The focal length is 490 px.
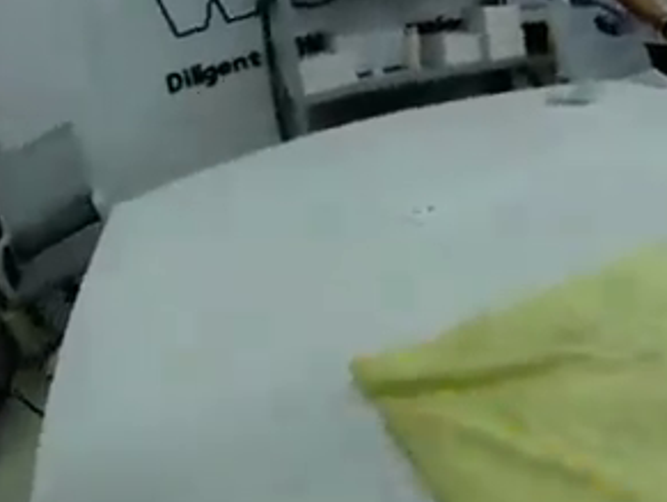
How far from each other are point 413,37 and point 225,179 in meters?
1.700

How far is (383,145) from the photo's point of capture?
91.2 centimetres

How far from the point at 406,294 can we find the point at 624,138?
22.81 inches

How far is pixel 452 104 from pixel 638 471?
1.078 meters

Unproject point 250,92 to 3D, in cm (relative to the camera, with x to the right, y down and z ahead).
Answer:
(-50.2, -86.3, 260.2)

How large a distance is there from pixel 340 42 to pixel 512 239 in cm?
209.8

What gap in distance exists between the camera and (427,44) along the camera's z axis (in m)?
2.417

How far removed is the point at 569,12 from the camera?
210.5 cm

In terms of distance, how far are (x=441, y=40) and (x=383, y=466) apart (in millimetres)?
2447

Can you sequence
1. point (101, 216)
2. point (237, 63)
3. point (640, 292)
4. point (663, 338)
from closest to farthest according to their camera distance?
point (663, 338) → point (640, 292) → point (101, 216) → point (237, 63)

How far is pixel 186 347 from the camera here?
44.2cm

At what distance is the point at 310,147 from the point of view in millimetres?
1007

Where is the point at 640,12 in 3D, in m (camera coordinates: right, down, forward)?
(1.032, -0.940, 1.389)

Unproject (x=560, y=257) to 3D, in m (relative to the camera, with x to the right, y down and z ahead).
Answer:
(0.212, 0.004, 0.423)

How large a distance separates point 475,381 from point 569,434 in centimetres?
7.4

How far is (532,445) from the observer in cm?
24.5

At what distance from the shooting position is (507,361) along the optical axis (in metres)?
0.308

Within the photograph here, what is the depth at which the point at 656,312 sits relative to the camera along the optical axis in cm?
31.4

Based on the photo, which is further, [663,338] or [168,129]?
[168,129]

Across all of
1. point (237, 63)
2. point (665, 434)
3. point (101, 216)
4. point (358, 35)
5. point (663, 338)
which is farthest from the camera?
point (237, 63)

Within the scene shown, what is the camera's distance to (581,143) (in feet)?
2.398

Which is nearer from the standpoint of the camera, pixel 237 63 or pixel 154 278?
pixel 154 278

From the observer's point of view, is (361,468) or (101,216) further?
(101,216)
